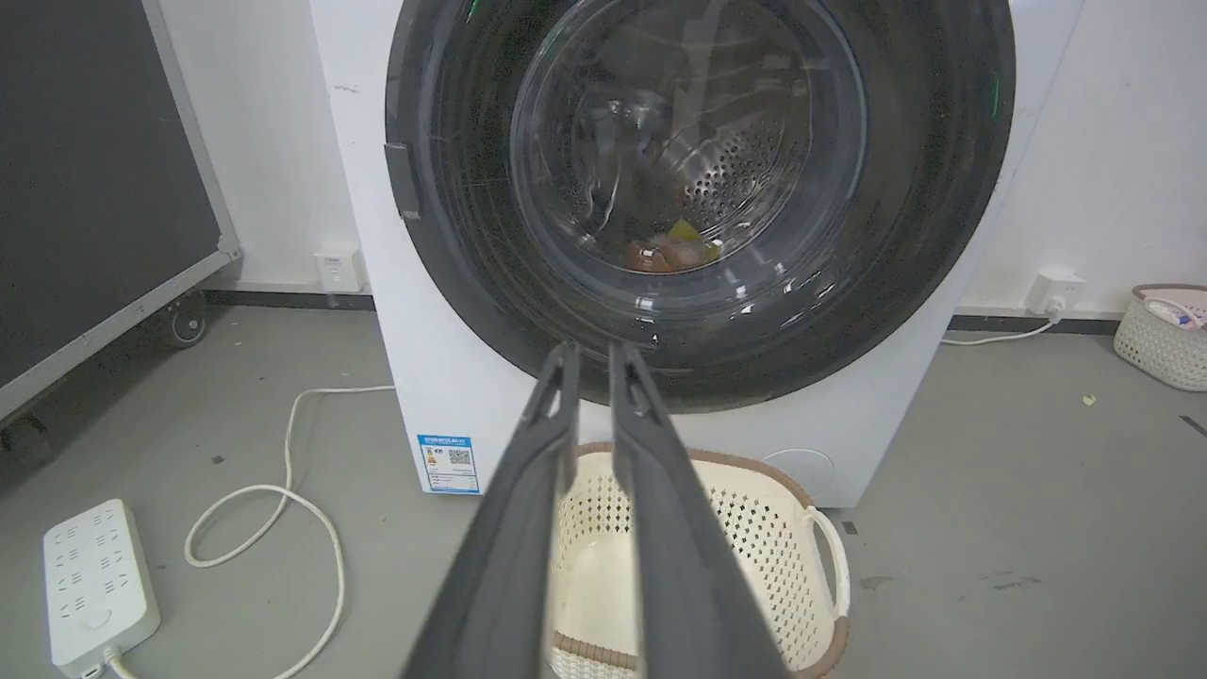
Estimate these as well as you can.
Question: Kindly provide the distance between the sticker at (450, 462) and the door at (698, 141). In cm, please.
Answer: 49.2

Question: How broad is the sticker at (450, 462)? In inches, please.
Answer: 2.7

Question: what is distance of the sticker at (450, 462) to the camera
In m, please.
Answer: 0.609

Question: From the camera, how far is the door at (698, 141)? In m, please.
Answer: 0.432

